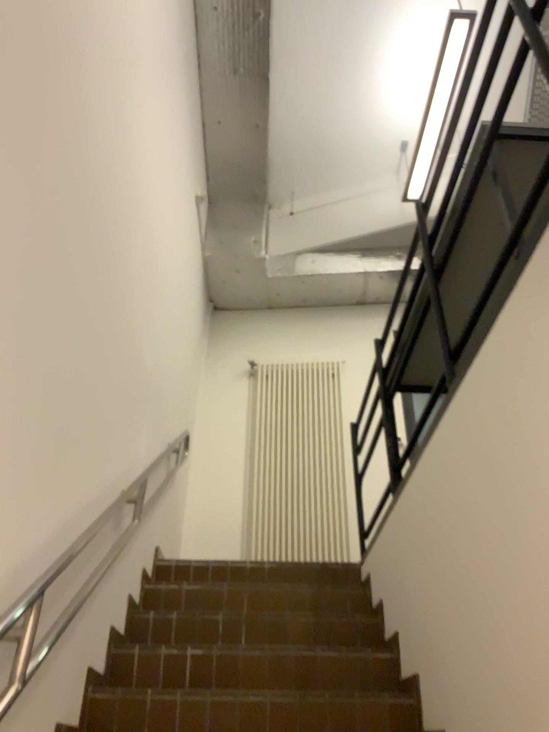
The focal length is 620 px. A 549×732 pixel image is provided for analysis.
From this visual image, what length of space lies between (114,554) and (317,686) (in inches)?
37.2

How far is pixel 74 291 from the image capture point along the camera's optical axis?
188 centimetres

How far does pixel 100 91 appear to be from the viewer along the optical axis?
6.80 ft

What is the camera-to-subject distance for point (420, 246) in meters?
2.53

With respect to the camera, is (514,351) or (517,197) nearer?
(514,351)

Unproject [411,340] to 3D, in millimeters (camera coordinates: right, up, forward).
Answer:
(618, 82, 2760)

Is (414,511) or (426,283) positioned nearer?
(414,511)

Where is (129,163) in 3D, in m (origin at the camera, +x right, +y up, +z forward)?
(-0.59, 0.80, 2.53)

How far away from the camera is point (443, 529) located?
6.57 feet

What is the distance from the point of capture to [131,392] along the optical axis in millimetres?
2711

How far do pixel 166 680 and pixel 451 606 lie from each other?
1212 millimetres

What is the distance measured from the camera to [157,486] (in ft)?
11.6

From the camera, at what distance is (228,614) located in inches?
120

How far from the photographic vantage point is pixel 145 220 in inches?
114

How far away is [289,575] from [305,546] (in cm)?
108

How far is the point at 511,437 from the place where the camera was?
4.85 feet

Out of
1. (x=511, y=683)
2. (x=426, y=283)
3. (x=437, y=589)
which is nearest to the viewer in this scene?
(x=511, y=683)

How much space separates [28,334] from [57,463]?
43 centimetres

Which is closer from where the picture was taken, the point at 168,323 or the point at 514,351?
the point at 514,351

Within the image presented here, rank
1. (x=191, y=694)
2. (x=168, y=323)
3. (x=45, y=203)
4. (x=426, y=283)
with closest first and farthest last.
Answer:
(x=45, y=203) < (x=191, y=694) < (x=426, y=283) < (x=168, y=323)

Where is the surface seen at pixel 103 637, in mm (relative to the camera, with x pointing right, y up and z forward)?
(-649, -1063, 2357)

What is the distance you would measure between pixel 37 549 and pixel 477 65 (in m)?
1.92

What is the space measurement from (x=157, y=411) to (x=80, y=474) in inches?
54.5
